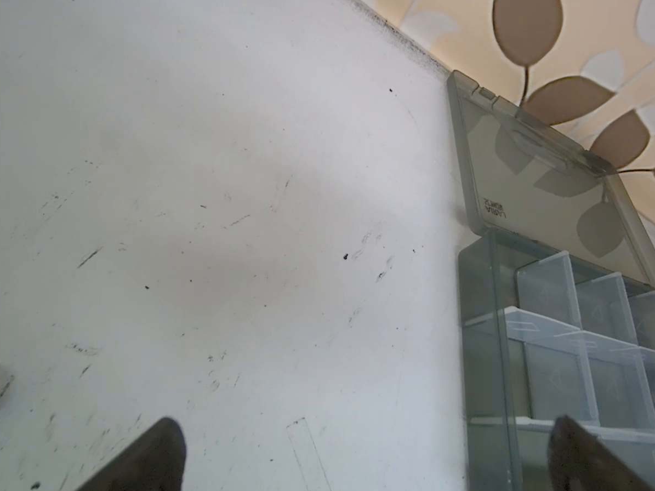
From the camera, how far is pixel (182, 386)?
21.1cm
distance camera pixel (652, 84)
38.1cm
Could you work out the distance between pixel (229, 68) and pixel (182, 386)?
21.6cm
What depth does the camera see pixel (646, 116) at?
41.1cm
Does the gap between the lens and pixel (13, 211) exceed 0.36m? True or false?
false
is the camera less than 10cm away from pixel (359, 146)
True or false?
false
